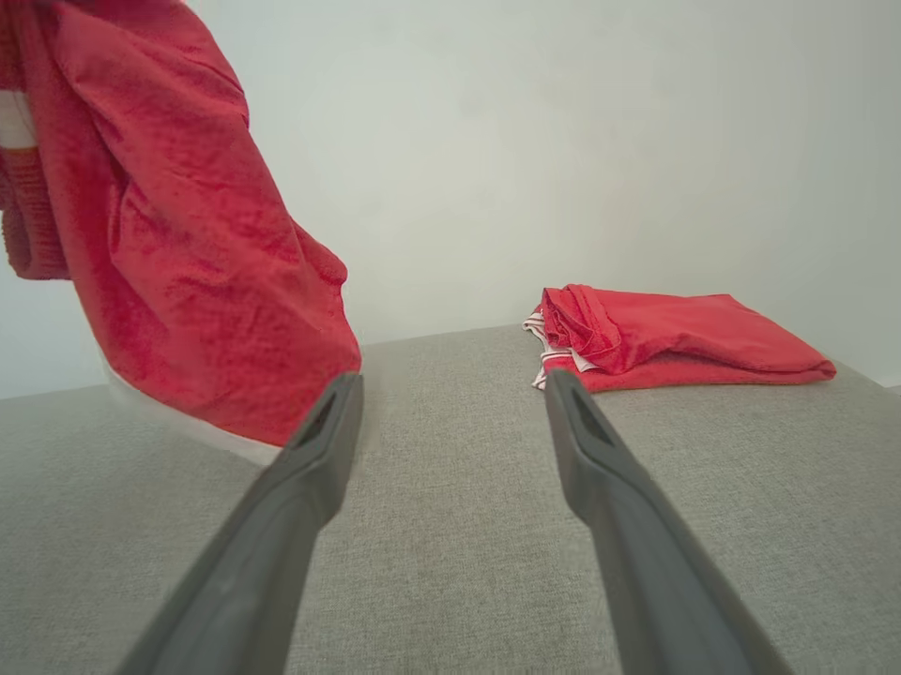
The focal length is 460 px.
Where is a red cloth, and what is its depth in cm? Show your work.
Pixel: (660, 340)
Edges: (544, 335), (820, 354)
Span in the image = √((820 - 544)² + (354 - 335)²) = 277 px
Actual span ≈ 21.2 cm
Distance = focal length × actual span / span in the image = 460 × 21.2 / 277 = 35.2 cm
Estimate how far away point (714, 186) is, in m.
0.603
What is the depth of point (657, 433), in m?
0.298
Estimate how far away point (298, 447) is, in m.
0.088
